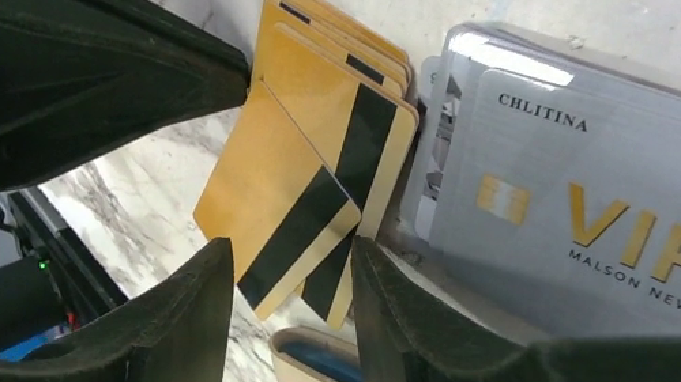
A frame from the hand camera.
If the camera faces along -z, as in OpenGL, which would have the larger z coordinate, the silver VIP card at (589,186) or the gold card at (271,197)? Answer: The silver VIP card.
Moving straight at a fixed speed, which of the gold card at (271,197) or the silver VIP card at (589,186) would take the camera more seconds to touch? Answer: The gold card.
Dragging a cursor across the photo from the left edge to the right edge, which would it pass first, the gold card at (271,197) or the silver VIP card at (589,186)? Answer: The gold card.
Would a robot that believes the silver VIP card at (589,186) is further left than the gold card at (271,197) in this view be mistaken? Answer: Yes.
